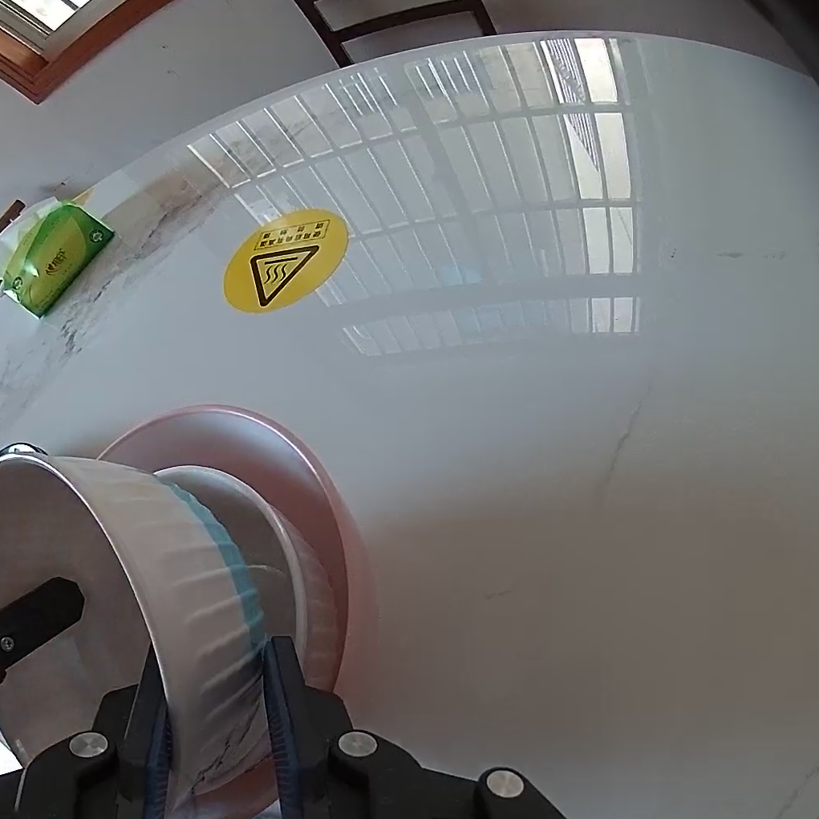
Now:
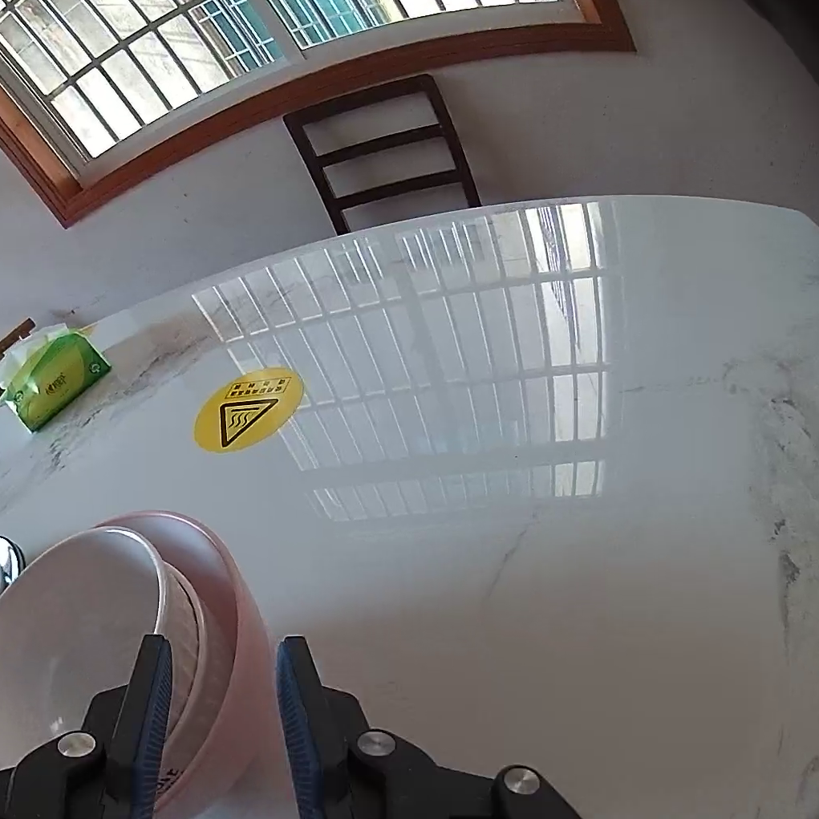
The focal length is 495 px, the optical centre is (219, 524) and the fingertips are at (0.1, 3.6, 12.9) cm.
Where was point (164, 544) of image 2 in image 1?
[218, 446]
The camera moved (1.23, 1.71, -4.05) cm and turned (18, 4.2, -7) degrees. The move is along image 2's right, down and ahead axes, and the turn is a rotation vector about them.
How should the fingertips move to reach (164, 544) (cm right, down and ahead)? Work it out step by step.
In image 1: (218, 446)
Lens distortion: small
Without the rotation = (218, 446) rotated by (-18, -4.2, 7) degrees = (181, 601)
Shift in y = 601 - 544 = 57 px
Pixels from centre = 601 - 524 = 77 px
Depth = (focal length · move down - pixels from centre · move ahead) / shift = (495 · 1.71 - 77 · (-4.05)) / 57 = (846.45 - (-311.85)) / 57 = 1158.3 / 57 = 20.3 cm
Right of the camera = (x - centre x) · depth / focal length = (164 - 219) · 20.3 / 495 = -2.3 cm
Down from the camera = (y - centre y) · depth / focal length = (544 - 524) · 20.3 / 495 = 0.8 cm
Offset = (right, down, depth) - fingertips = (-2.3, 0.8, 20.3) - (0.1, 3.6, 12.9) = (-2.4, -2.8, 7.4) cm
Would the fingertips close on that exact spot? no
